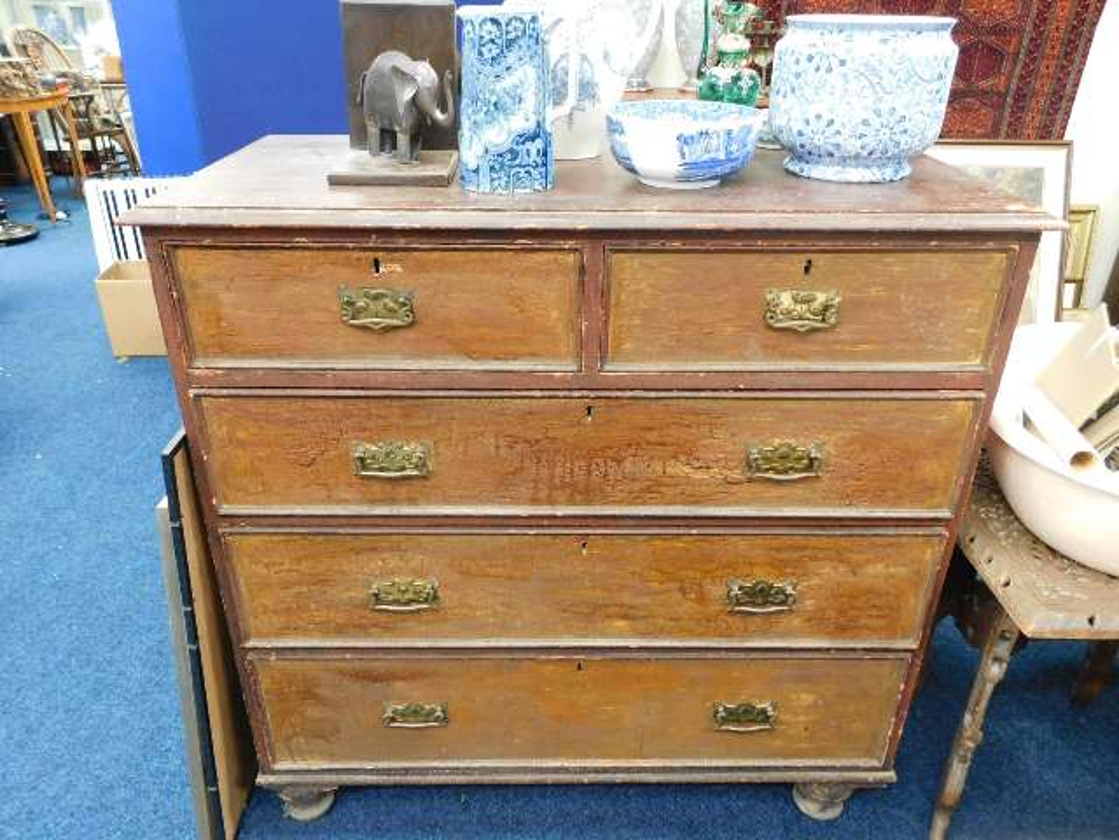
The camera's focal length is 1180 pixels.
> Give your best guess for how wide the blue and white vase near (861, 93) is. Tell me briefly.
About 0.25 m.
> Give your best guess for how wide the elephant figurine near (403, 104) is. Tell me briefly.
About 0.13 m.
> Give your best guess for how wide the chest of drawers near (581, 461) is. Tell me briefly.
About 1.01 m.
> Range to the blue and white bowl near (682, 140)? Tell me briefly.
Roughly 1.42 m from the viewpoint.
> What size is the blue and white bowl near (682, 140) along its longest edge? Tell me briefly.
Looks like 0.18 m.
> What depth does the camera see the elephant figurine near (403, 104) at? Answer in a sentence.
The camera is 1.47 m from the elephant figurine near (403, 104).
